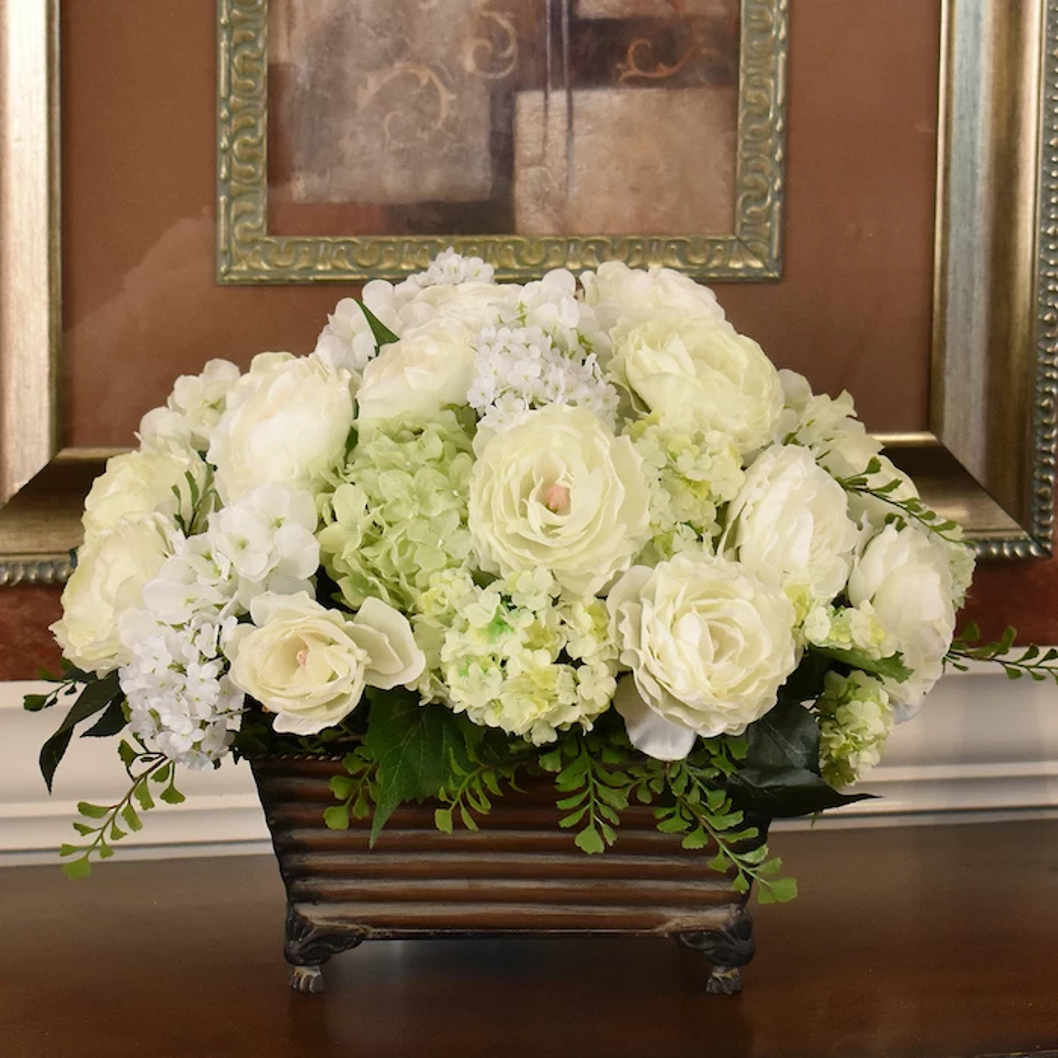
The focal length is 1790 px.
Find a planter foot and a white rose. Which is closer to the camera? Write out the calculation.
Planter foot: pixel (724, 952), depth ≈ 104.7 cm
White rose: pixel (697, 650), depth ≈ 90.1 cm
Compare the depths: 90.1 < 104.7
Closer to the camera: white rose
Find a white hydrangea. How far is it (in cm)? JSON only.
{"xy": [180, 688], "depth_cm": 93.8}
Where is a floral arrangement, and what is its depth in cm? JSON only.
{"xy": [510, 569], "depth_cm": 92.1}
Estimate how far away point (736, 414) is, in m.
0.980
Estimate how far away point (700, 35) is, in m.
1.337
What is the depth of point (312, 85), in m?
1.310
